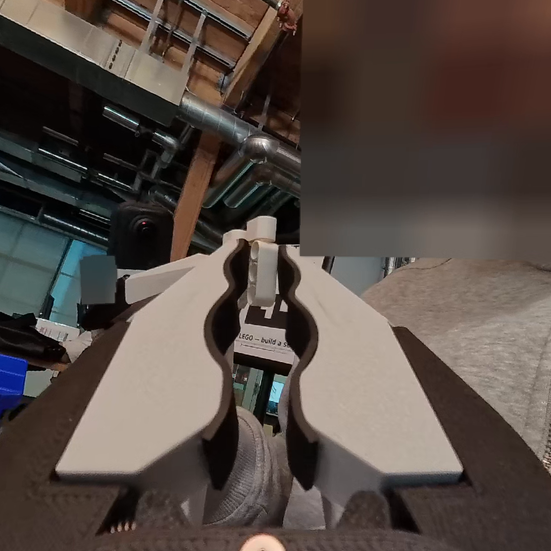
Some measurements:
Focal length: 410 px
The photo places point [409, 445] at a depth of 0.07 m.
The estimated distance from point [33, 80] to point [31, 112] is 0.59 m.
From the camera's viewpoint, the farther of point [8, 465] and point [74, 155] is point [74, 155].
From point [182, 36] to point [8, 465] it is 3.77 m.
